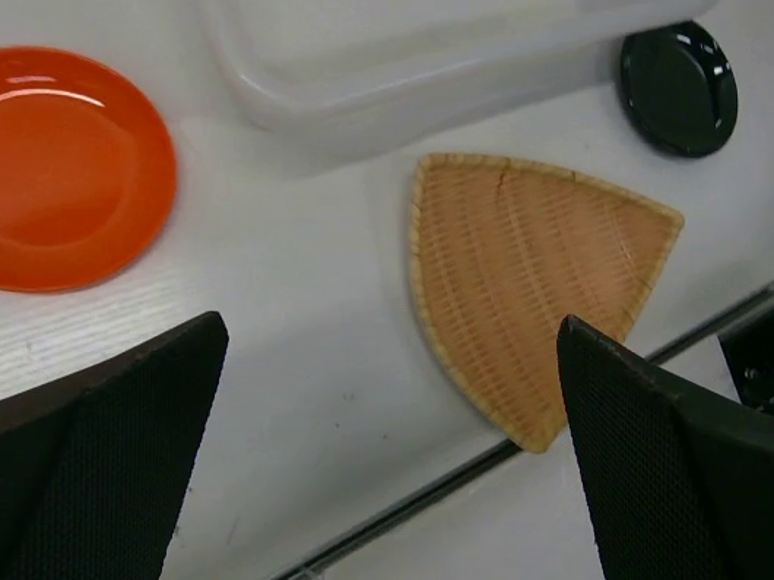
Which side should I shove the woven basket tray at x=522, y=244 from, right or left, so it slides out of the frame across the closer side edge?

left

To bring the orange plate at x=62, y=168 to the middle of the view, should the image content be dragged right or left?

right

